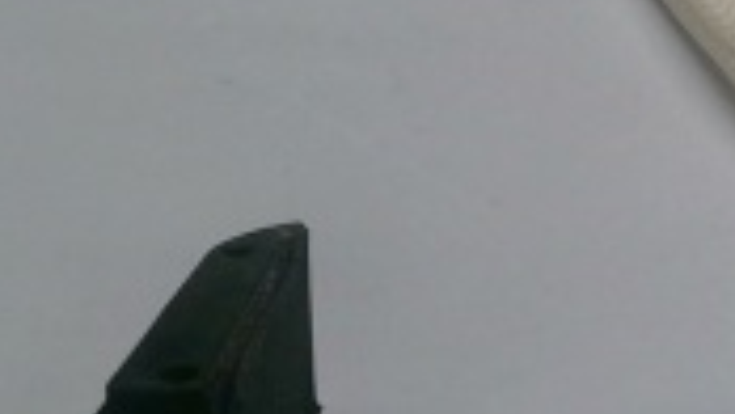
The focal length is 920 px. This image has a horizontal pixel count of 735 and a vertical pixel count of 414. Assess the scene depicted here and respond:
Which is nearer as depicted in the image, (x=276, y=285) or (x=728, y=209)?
(x=276, y=285)

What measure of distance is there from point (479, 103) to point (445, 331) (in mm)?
79

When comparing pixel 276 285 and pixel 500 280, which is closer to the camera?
pixel 276 285

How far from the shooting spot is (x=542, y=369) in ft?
0.635

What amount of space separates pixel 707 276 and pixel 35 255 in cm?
15.5

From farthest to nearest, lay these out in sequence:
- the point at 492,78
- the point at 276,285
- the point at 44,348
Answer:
the point at 492,78 → the point at 44,348 → the point at 276,285

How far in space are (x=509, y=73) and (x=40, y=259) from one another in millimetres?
135

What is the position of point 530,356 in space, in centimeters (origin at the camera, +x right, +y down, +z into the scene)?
(3.6, 3.3, 19.6)

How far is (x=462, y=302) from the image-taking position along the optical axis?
205 mm

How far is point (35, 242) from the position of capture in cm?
21.0

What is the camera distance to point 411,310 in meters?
0.202

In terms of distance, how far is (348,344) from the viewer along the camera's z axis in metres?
0.195

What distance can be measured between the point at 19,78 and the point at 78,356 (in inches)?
3.61

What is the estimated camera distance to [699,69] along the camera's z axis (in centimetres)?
27.2

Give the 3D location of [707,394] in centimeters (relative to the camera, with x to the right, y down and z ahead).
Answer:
(7.4, 4.1, 19.1)

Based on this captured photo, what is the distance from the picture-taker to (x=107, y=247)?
8.26 inches

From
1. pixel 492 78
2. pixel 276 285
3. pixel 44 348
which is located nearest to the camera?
pixel 276 285

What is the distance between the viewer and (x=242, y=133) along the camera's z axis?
9.37 inches

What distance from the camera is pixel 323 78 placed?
256 millimetres

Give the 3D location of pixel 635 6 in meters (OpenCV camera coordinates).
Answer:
(0.087, -0.065, 0.293)

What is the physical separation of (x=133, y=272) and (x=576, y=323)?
9.9 cm

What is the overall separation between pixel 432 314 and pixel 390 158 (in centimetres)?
5.0

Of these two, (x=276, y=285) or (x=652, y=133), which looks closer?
(x=276, y=285)
